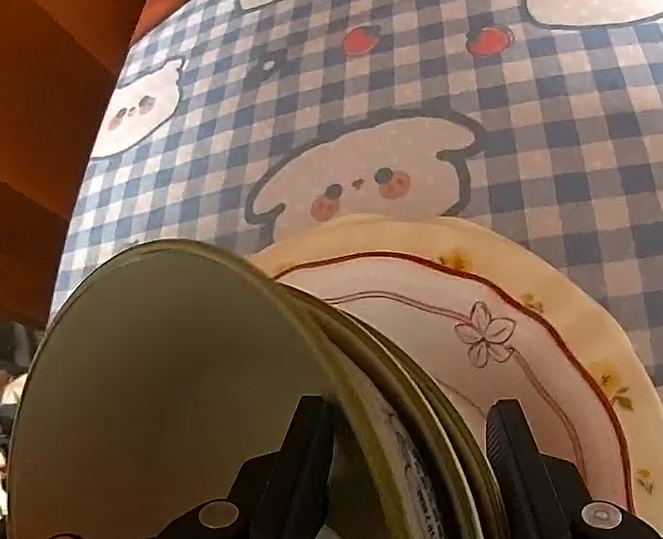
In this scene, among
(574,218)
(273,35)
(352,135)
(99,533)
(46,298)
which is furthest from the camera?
(46,298)

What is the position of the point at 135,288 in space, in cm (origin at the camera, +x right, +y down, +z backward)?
(-4.5, 0.4, -11.6)

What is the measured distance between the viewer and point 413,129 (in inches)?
9.96

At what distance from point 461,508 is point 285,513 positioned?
29mm

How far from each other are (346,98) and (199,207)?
103 mm

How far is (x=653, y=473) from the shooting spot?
0.121 meters

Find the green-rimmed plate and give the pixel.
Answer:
(170, 380)

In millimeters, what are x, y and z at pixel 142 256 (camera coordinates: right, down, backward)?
(-40, -3, -108)

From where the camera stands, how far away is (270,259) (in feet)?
0.679

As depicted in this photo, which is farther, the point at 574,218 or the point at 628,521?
the point at 574,218

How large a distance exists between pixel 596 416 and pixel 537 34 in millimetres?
203

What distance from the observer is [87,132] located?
1.937ft

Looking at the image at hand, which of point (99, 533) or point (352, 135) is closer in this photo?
point (99, 533)

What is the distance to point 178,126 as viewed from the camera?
339 millimetres

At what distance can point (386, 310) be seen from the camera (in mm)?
173

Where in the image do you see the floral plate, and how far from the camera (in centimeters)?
[550,345], 13.9 centimeters

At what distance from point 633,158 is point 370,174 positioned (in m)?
0.123

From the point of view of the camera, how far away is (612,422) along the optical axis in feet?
0.407

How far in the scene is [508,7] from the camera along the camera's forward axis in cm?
25.7
